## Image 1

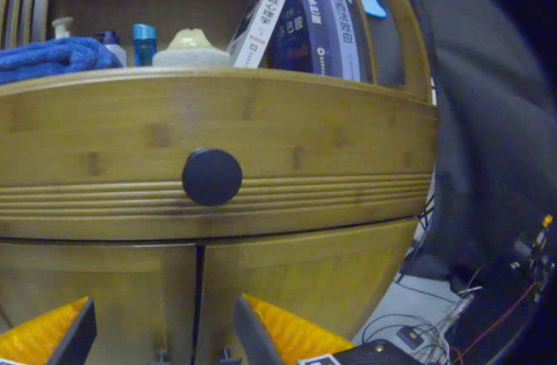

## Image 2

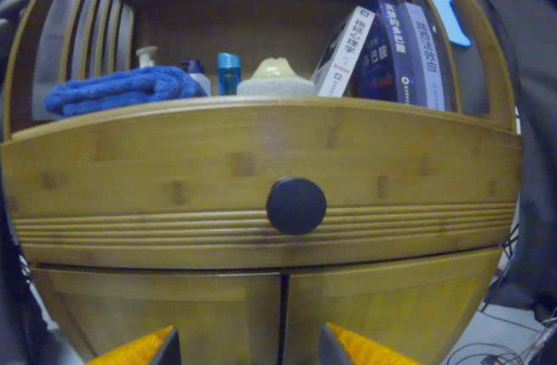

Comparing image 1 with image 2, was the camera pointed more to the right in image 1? yes
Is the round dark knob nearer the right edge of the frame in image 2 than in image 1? yes
